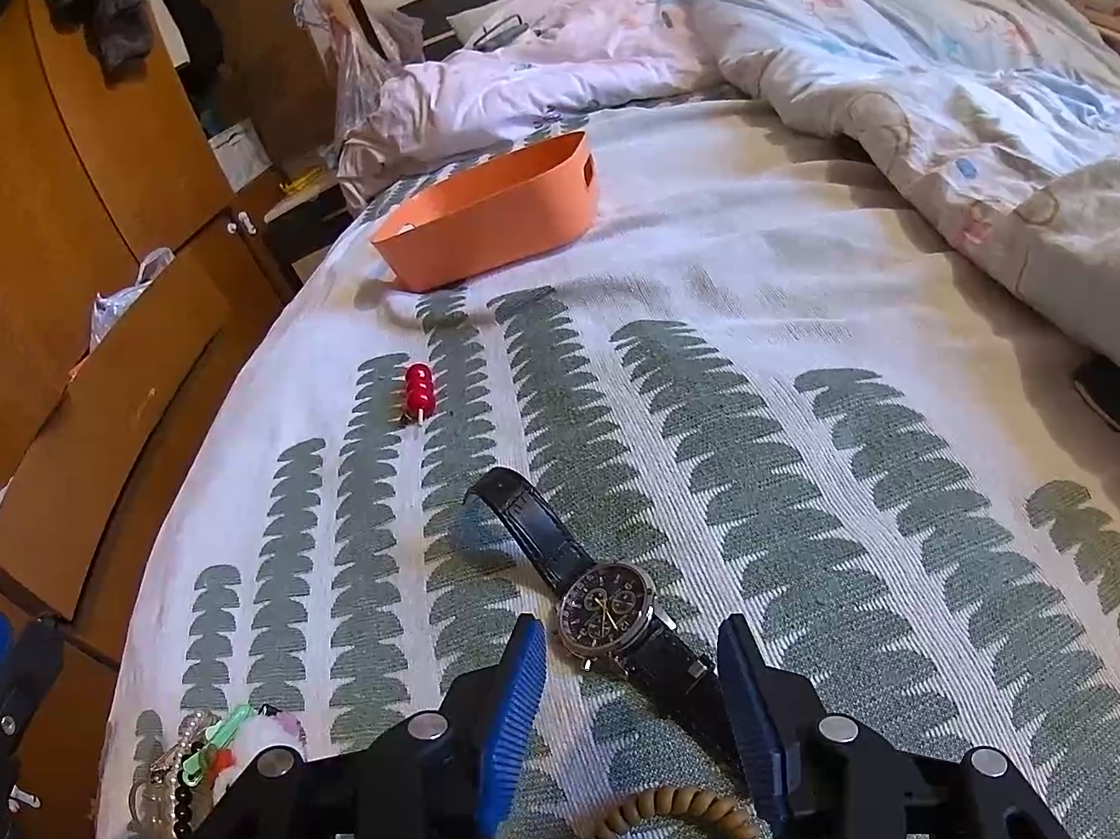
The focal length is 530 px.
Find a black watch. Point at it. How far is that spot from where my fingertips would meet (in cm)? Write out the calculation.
Where the fingertips would meet: at (631, 642), depth: about 12.9 cm
Black watch: at (614, 625), depth: about 17.5 cm
Ahead = object depth - fingertip depth = 17.5 - 12.9 = 4.6 cm
Right of the fingertips: about -0.5 cm
Down from the fingertips: about 0.7 cm
Total distance = sqrt(ahead^2 + right^2 + down^2) = sqrt(4.6^2 + (-0.5)^2 + 0.7^2) = 4.7 cm
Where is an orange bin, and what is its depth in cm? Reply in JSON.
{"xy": [524, 202], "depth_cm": 34.6}
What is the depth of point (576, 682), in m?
0.174
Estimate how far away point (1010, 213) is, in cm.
22.4
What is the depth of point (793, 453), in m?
0.205
